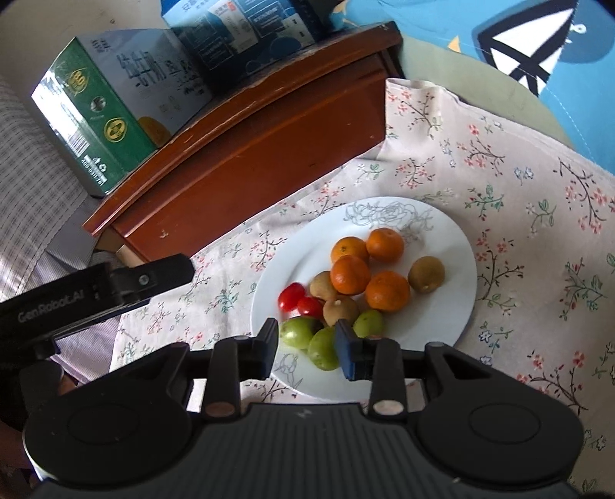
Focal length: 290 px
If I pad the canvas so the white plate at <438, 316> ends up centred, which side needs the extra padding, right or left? right
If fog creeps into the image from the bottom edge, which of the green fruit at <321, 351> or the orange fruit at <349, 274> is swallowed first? the green fruit
